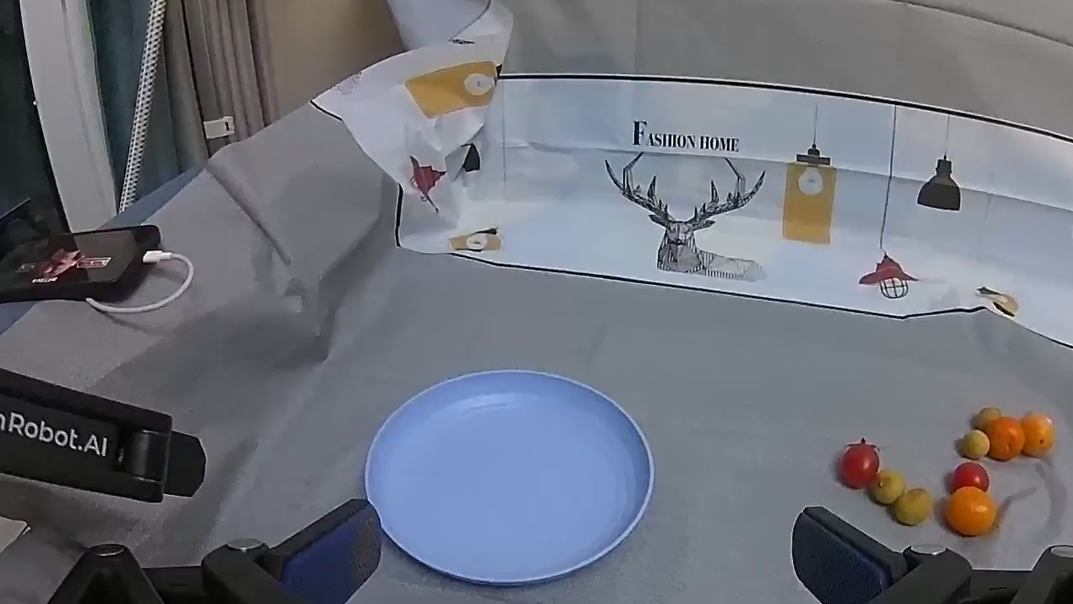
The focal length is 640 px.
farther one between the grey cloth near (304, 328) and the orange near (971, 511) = grey cloth
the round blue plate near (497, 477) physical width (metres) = 0.193
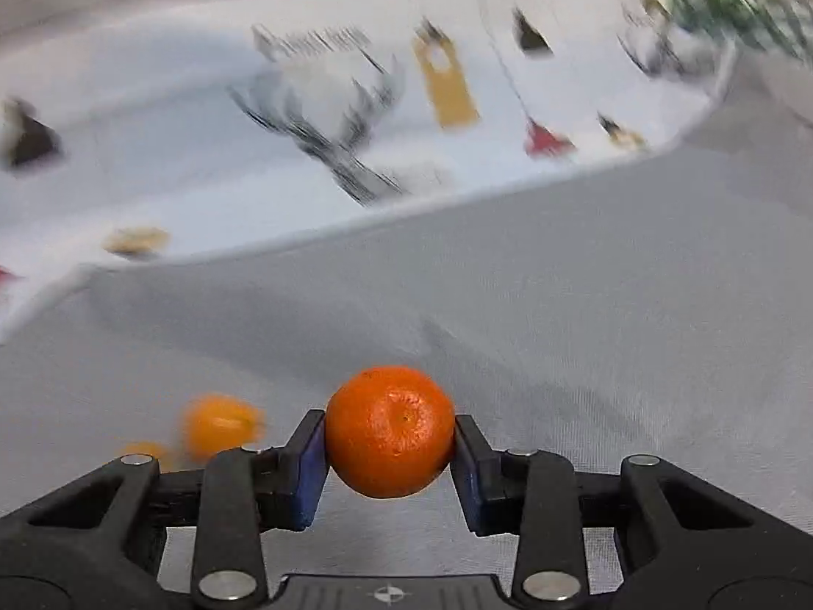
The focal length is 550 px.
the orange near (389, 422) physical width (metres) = 0.030
